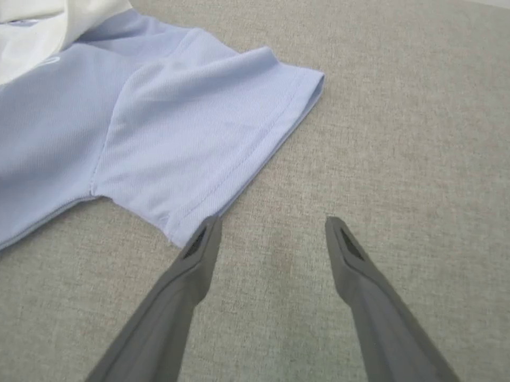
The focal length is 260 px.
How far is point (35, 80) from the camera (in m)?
0.152
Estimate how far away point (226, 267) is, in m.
0.143
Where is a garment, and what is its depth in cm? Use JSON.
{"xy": [146, 121], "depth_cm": 16.6}
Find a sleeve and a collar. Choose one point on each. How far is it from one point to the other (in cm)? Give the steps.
Sleeve: pixel (214, 102), depth ≈ 17.8 cm
Collar: pixel (16, 46), depth ≈ 18.7 cm
Offset in the image plane ≈ 16.2 cm
Depth offset = 18.7 - 17.8 = 0.9 cm
Straight-line distance = sqrt(offset in the image plane^2 + depth offset^2) = sqrt(16.2^2 + 0.9^2) = 16.2 cm
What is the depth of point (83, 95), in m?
0.163
